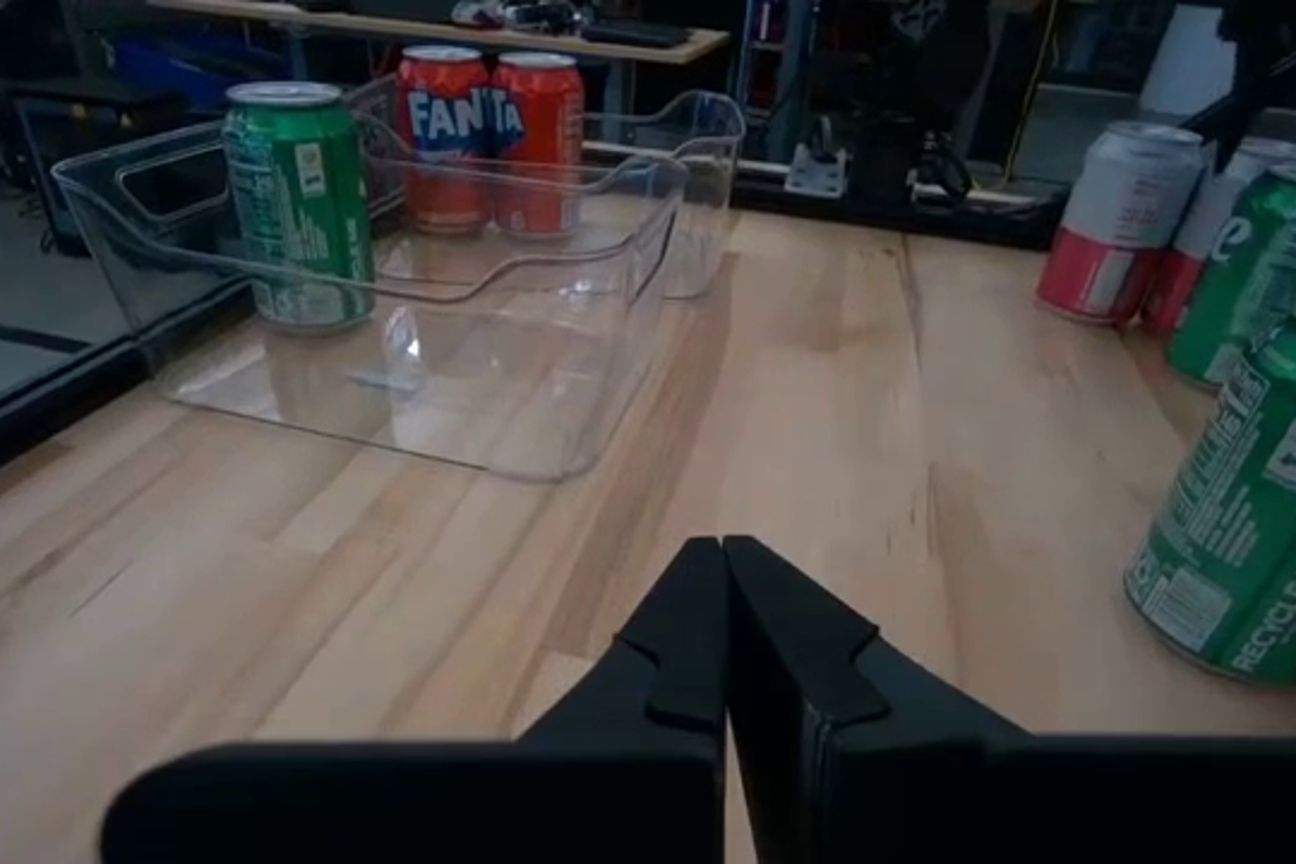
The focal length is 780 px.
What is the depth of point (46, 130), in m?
2.666
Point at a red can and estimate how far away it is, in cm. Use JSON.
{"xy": [440, 75], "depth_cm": 53.6}
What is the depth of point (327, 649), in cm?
25.9
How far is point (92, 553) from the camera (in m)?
0.289
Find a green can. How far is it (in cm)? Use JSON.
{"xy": [1268, 560], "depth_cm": 24.1}
